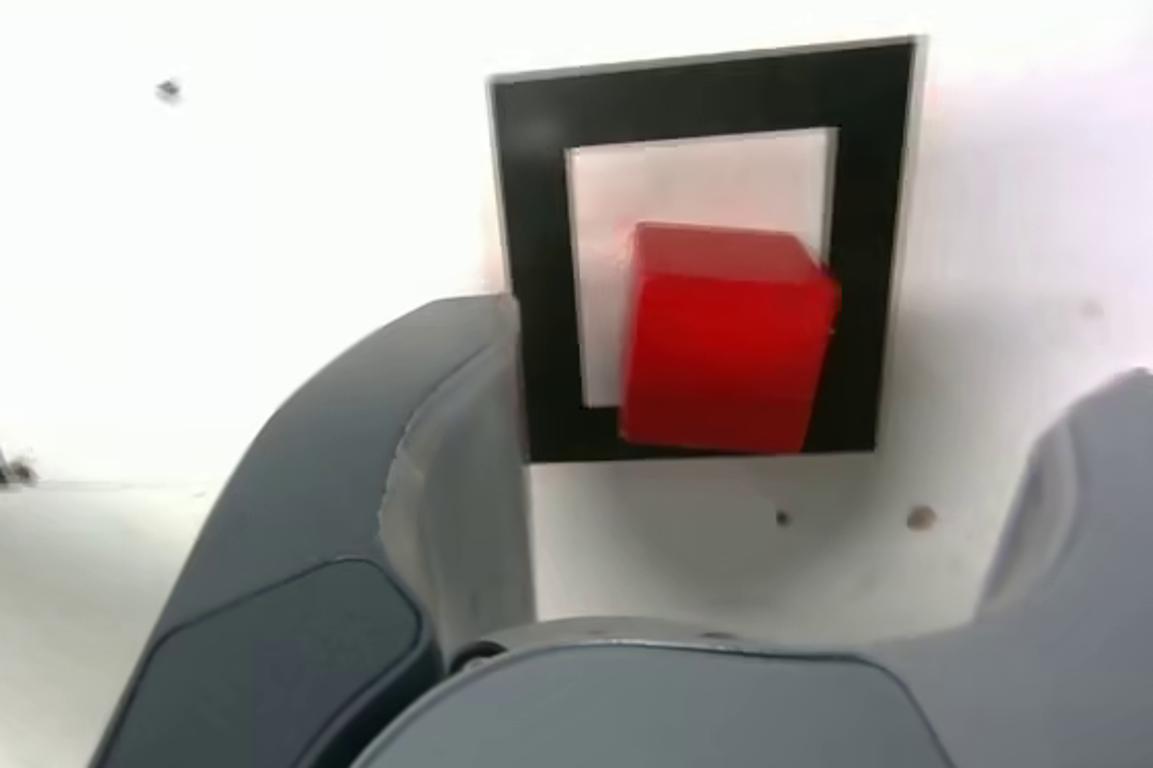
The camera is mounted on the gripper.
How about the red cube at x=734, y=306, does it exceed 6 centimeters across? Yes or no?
no
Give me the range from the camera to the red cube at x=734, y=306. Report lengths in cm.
16.8
